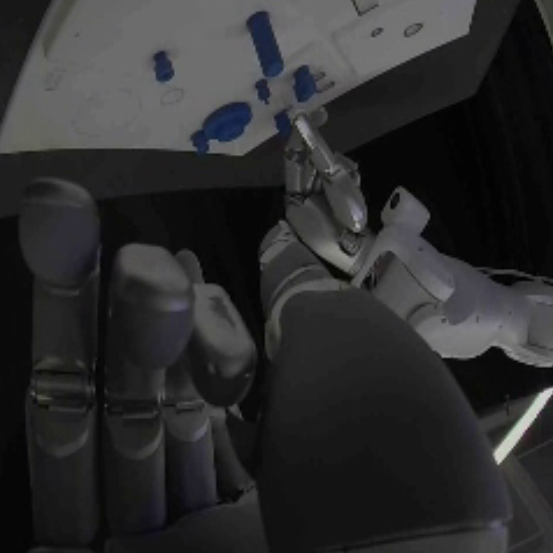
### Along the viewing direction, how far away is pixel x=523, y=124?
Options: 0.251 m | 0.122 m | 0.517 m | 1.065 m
1.065 m

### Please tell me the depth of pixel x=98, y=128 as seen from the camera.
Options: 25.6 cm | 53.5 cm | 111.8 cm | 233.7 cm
25.6 cm

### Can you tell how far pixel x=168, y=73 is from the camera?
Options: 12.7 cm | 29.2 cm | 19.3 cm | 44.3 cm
19.3 cm

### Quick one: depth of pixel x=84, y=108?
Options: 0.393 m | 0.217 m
0.217 m

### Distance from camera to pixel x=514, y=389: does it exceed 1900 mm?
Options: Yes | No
No

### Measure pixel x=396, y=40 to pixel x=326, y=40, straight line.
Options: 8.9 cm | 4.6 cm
8.9 cm

